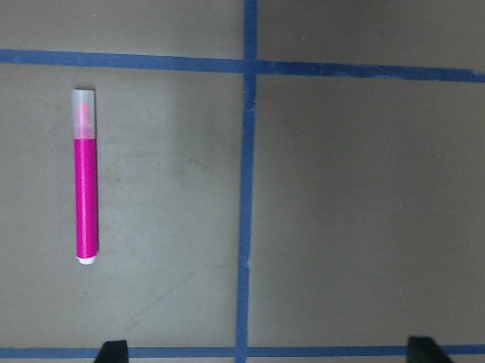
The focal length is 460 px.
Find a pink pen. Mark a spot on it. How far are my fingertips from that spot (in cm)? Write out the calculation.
Where the fingertips would meet: pixel (264, 348), depth ≈ 16.0 cm
Pink pen: pixel (85, 173), depth ≈ 34.6 cm
Forward = object depth - fingertip depth = 34.6 - 16.0 = 18.6 cm
Right of the fingertips ≈ -12.1 cm
Down from the fingertips ≈ -6.7 cm
Total distance = √(forward² + right² + down²) = √(18.6² + (-12.1)² + (-6.7)²) = 23.2 cm
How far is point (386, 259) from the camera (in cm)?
38.7
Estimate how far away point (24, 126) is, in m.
0.342
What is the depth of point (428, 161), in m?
0.371
